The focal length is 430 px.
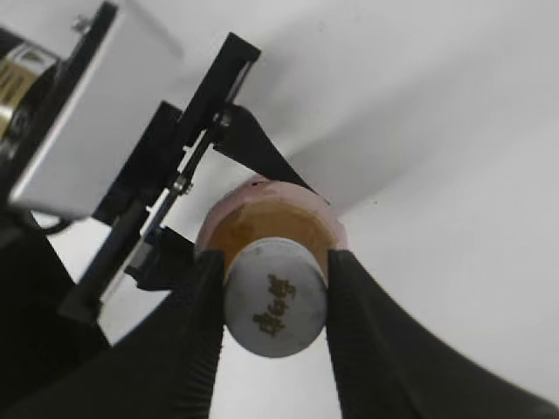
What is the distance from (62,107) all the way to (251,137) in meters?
0.096

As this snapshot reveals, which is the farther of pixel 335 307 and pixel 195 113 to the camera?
pixel 195 113

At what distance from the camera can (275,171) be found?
0.212 metres

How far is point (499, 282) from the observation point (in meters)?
0.337

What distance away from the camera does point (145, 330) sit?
3.15 inches

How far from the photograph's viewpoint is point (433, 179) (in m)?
0.331

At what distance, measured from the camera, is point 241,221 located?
0.154m

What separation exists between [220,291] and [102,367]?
4.1 centimetres

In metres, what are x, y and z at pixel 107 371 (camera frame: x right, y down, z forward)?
(-0.027, 0.028, 0.067)

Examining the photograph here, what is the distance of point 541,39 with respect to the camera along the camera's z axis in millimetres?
321

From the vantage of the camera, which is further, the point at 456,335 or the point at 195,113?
the point at 456,335

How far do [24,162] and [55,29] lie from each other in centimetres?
24.5

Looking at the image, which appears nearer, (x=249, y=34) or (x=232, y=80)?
(x=232, y=80)

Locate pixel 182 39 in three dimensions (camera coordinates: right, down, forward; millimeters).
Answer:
(-73, -114, 319)

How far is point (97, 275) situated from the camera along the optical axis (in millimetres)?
198

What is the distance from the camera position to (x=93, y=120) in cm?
12.3

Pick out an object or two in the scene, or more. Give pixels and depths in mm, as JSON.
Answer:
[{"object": "cap", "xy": [275, 299], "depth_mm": 114}]

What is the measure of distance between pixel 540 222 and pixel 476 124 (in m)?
0.091
